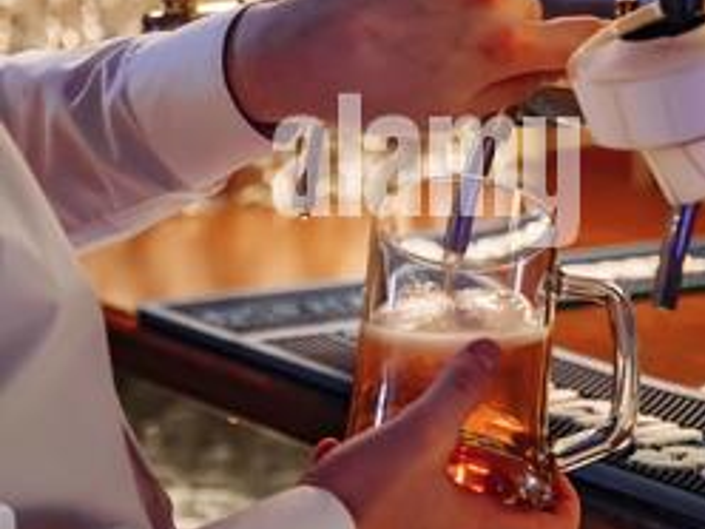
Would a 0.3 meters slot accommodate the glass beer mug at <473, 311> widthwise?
yep
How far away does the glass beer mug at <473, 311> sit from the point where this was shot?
2.21 meters
